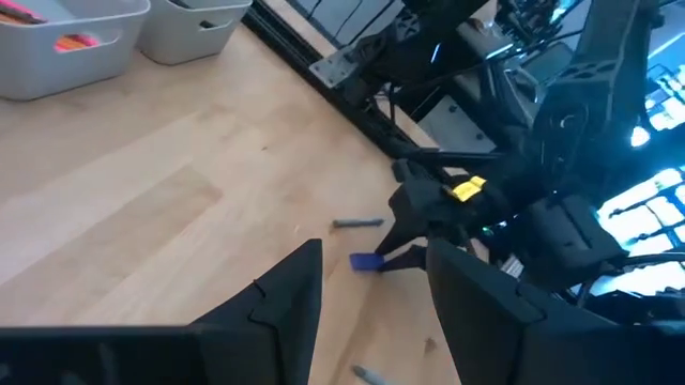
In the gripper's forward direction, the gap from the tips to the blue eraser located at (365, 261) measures 269 millimetres.
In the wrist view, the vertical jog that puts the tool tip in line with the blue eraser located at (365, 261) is 161 millimetres down.
